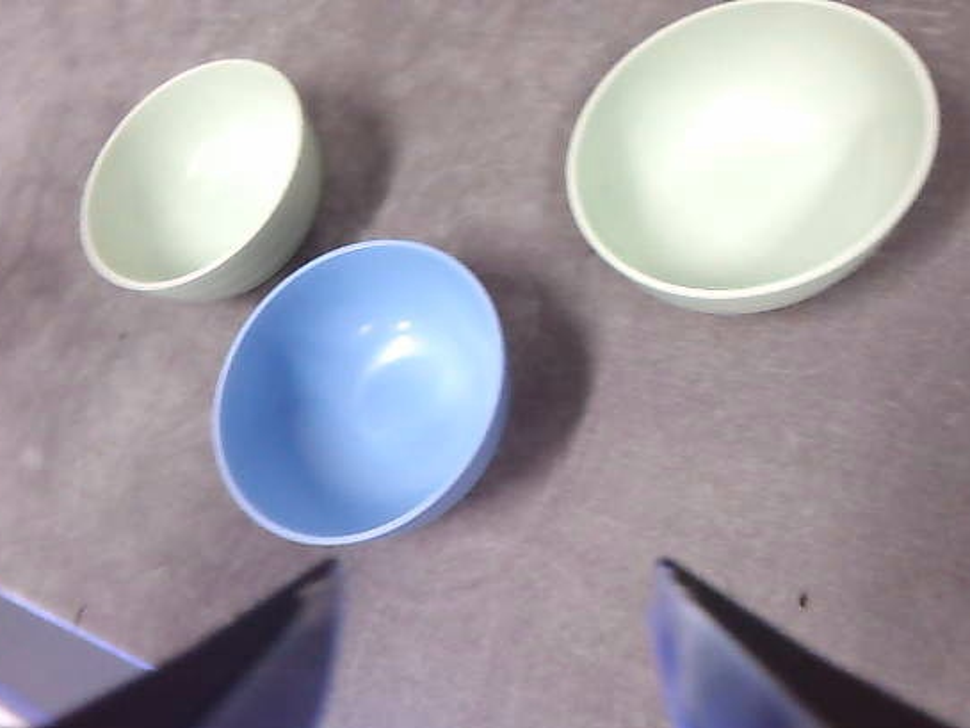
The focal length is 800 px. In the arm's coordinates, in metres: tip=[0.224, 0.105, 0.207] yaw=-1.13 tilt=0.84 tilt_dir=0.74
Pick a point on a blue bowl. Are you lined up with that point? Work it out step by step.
Blue bowl: pixel (365, 390)
Spot straight below the gripper: (656, 697)
Offset right in the picture ≈ -0.132 m
Offset up in the picture ≈ 0.147 m
Picture right, in the arm's axes = (cos(yaw), sin(yaw)) = (cos(-1.13), sin(-1.13)) = (0.427, -0.904)
Picture up, in the arm's axes = (-sin(yaw), cos(yaw)) = (0.904, 0.427)
Move = offset right * picture right + offset up * picture up = -0.132 * (0.427, -0.904) + 0.147 * (0.904, 0.427) = (0.077, 0.182) m
Target = tip + move = (0.224, 0.105) + (0.077, 0.182) = (0.301, 0.287) m
Distance to move = sqrt(0.077^2 + 0.182^2) = 0.198 m
Lined up (within 0.02 m)? 0.198 >= 0.02, so no
